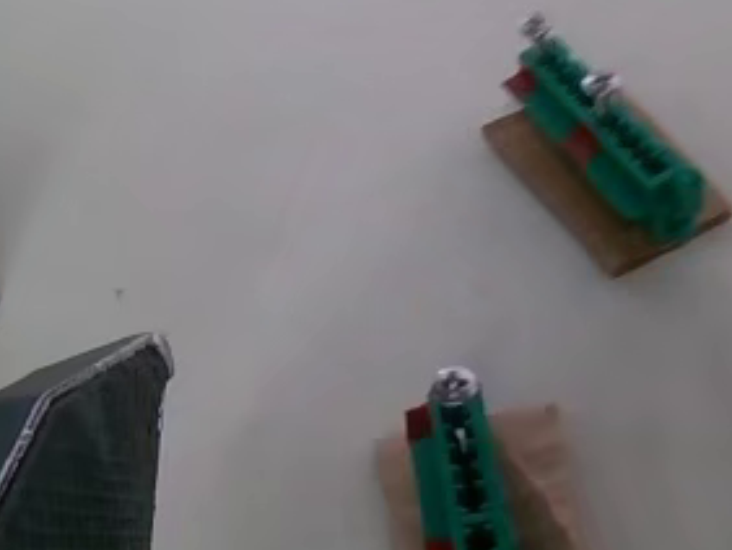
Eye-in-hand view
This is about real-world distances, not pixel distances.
Prompt: So how far is the spot at pixel column 63, row 478 from the spot at pixel column 681, row 322?
Response: 4 in

Prompt: What is the depth value of the spot at pixel column 63, row 478?
Response: 3 in

Prompt: What depth would a depth sensor at the camera report for the spot at pixel column 567, row 71?
Response: 7 in

Prompt: What's the depth of the spot at pixel column 432, row 473 in this frame?
Response: 5 in

Prompt: Kindly provide the distance between the spot at pixel column 432, row 473 and the spot at pixel column 660, row 325.
Response: 2 in

Prompt: Along the viewing direction, how far away is the spot at pixel column 317, row 343?
Response: 7 in

Prompt: Depth to the spot at pixel column 702, row 418, please.
Response: 6 in

Prompt: Give the depth of the spot at pixel column 660, row 325 relative to the camera.
Response: 6 in

